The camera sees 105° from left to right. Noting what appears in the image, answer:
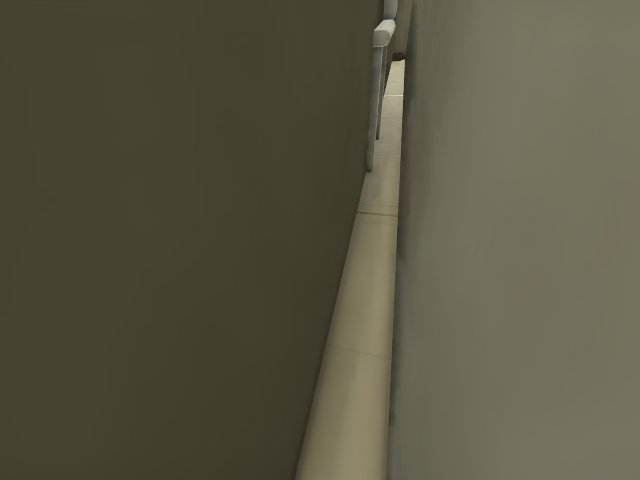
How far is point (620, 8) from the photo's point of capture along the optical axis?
66 millimetres

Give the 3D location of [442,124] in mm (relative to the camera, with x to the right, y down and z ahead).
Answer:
(140, -132, 280)

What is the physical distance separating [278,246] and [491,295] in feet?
0.51

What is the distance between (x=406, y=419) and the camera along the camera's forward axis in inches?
11.14

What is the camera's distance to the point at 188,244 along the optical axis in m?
0.11

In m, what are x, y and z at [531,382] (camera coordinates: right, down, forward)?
(0.071, 0.048, 0.083)

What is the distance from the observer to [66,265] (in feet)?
0.23

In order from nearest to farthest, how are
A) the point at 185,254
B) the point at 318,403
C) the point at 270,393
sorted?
the point at 185,254 < the point at 270,393 < the point at 318,403

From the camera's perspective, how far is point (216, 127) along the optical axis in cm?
12.2

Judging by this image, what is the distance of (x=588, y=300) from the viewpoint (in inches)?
2.55

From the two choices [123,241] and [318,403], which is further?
[318,403]

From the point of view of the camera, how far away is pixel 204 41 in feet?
0.36

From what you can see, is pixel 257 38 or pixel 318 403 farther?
pixel 318 403

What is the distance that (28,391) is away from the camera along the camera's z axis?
0.07 meters

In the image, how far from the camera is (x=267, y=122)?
0.17m

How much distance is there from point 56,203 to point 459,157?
233 mm

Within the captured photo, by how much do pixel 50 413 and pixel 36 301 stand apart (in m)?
0.03

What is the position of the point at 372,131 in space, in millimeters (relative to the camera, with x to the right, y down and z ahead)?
(201, -415, 939)

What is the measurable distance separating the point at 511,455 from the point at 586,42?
141 mm

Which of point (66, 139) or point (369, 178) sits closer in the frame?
point (66, 139)

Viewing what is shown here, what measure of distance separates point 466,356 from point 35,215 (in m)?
0.19

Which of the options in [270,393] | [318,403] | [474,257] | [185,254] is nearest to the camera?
[185,254]

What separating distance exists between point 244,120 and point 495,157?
0.14 meters
